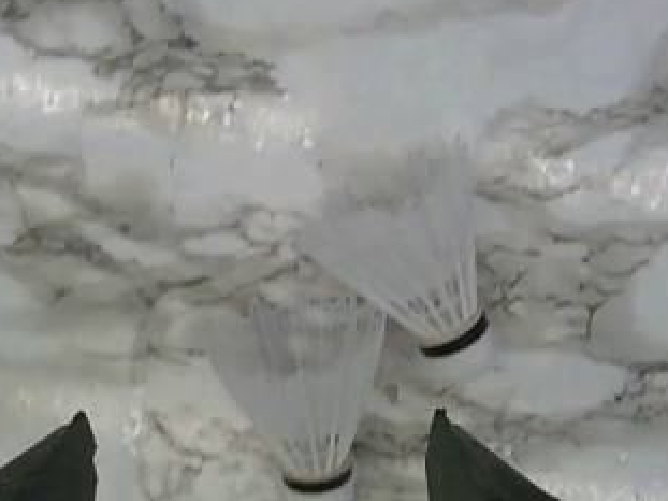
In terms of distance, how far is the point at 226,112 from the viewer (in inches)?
12.24

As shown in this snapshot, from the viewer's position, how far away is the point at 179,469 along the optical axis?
0.324m

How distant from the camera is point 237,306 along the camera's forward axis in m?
0.317

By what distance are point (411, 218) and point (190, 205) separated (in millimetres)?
82

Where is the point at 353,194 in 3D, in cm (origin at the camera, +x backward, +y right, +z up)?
(-31.1, 0.7, 2.0)

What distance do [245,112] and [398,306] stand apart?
0.091 metres

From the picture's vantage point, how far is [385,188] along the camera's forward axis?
31.0 centimetres

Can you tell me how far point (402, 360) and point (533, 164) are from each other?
8.4 cm

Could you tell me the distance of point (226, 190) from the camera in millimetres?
313

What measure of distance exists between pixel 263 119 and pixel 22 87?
9.1 cm

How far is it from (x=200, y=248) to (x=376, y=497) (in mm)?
117

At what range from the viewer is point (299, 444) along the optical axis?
0.959ft

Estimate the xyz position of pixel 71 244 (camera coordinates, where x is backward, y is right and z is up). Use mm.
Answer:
(-319, -100, 2)

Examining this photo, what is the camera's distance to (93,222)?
1.041 ft

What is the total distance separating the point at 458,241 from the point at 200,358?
4.27 inches

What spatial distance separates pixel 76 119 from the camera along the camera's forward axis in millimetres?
314

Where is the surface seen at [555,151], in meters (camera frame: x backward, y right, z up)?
(-0.305, 0.077, 0.034)

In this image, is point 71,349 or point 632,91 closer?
point 632,91

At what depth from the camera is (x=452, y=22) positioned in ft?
0.996
